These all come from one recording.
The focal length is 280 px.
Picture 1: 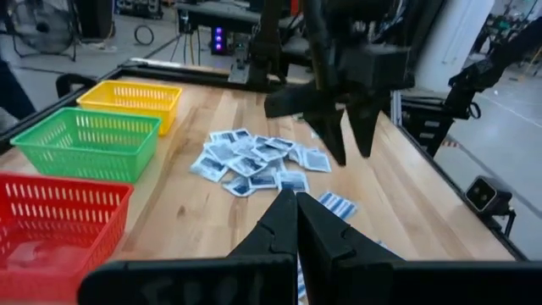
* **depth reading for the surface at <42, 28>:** 220 centimetres
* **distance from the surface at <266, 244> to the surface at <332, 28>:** 26 centimetres
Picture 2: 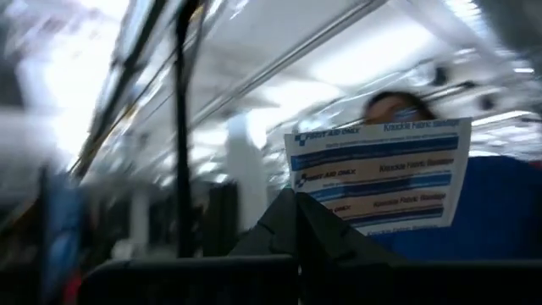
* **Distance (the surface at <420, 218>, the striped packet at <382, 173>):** 4 centimetres
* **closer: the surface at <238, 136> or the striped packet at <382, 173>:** the striped packet at <382, 173>
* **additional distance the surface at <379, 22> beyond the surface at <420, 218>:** 203 centimetres
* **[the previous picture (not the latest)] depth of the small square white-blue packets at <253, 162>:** 40 centimetres
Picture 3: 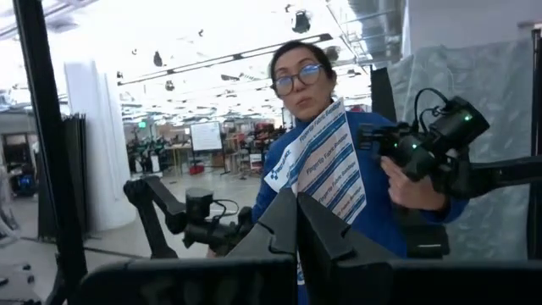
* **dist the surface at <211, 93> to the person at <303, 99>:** 428 centimetres
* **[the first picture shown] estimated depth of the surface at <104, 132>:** 42 centimetres
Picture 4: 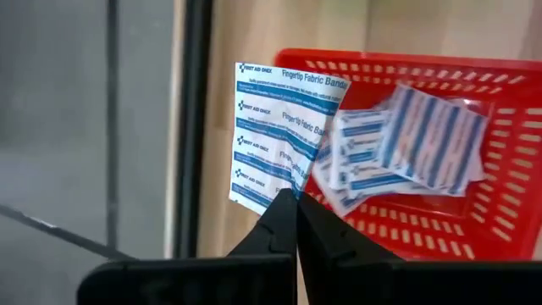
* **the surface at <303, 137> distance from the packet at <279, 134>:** 1 centimetre
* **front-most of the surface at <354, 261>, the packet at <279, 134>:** the surface at <354, 261>
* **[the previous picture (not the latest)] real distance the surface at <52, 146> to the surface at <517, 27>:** 312 centimetres
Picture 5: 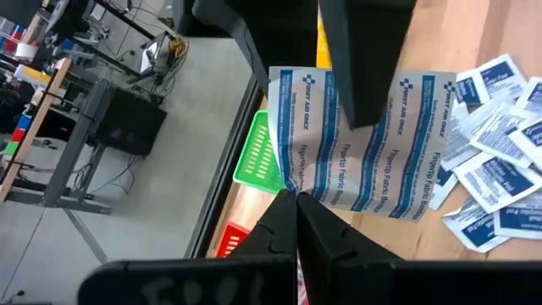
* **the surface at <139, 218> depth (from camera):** 256 centimetres
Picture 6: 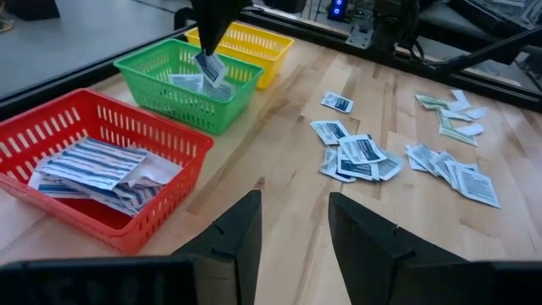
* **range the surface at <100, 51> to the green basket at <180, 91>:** 250 centimetres
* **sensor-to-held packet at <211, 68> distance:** 33 centimetres
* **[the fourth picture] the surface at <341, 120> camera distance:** 19 centimetres
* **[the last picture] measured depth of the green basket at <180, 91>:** 31 centimetres
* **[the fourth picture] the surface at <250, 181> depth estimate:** 12 centimetres
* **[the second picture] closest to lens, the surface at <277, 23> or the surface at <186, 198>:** the surface at <186, 198>
